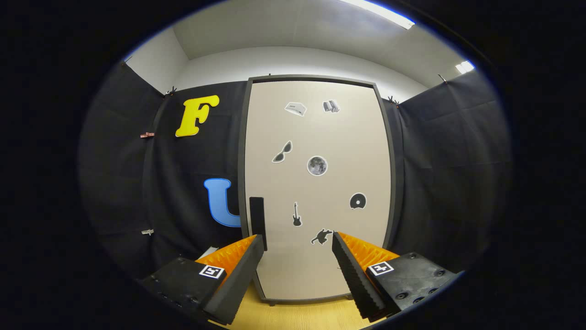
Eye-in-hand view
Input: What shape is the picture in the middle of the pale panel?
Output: Round, like a full circle
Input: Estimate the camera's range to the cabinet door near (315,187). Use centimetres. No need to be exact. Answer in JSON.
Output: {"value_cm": 32}
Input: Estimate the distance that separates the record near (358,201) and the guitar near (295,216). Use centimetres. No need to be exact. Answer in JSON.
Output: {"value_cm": 15}
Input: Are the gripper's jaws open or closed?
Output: The jaws are open, with a gap between them.
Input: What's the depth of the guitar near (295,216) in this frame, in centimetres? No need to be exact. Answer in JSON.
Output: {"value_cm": 32}
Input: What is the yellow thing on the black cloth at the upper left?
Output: A letter F
